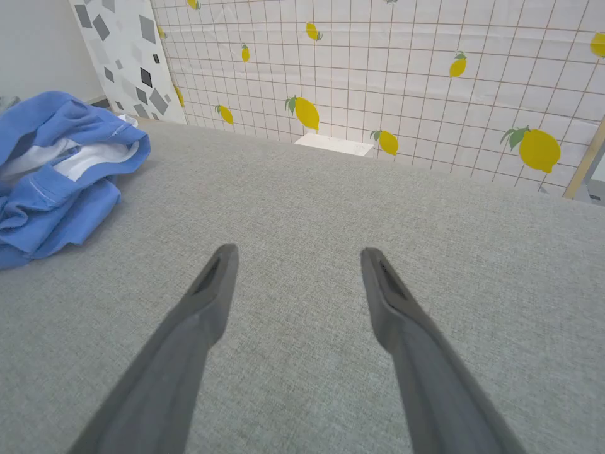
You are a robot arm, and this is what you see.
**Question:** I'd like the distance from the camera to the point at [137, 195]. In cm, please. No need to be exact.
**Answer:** 31 cm.

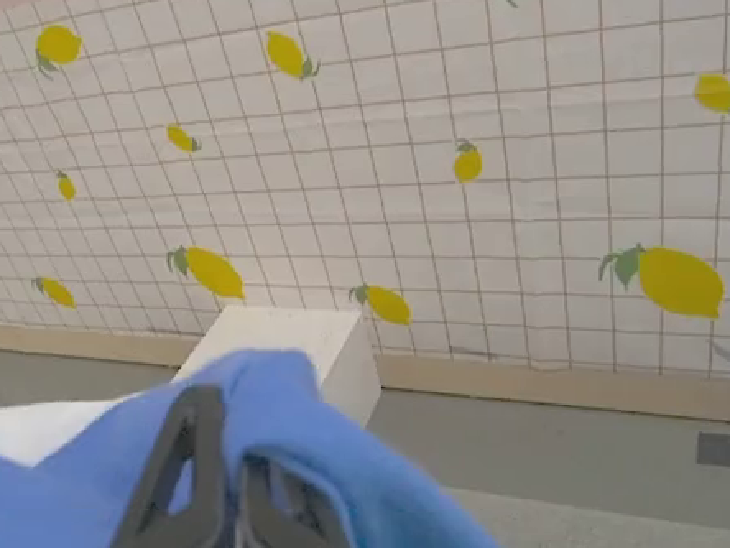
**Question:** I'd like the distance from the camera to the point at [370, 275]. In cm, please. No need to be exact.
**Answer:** 107 cm.

